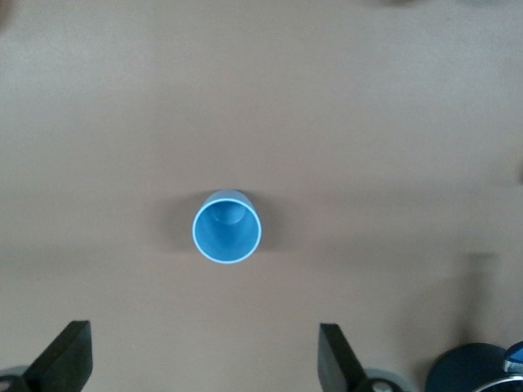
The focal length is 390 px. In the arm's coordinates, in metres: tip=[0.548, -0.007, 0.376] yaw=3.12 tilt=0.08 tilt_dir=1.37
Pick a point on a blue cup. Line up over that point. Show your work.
Blue cup: pixel (226, 229)
Where the gripper would land: (227, 182)
Offset right in the picture ≈ -0.003 m
Offset up in the picture ≈ -0.062 m
Picture right, in the arm's axes = (cos(yaw), sin(yaw)) = (cos(3.12), sin(3.12)) = (-1.000, 0.022)
Picture up, in the arm's axes = (-sin(yaw), cos(yaw)) = (-0.022, -1.000)
Move = offset right × picture right + offset up × picture up = -0.003 × (-1.000, 0.022) + (-0.062) × (-0.022, -1.000) = (0.004, 0.062) m
Goal = tip + move = (0.548, -0.007) + (0.004, 0.062) = (0.552, 0.055) m
Length of the move = √(0.004² + 0.062²) = 0.062 m
Already lined up (within 0.02 m)? 0.062 ≥ 0.02, so no
